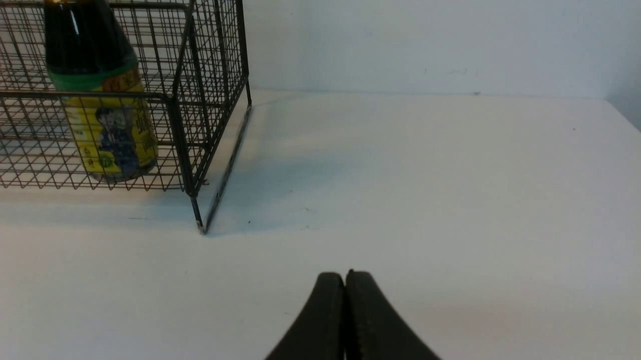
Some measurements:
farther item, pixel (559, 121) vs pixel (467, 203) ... Pixel (559, 121).
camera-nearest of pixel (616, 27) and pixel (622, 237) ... Pixel (622, 237).
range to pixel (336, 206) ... 37.9 cm.
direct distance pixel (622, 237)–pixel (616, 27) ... 26.9 cm.
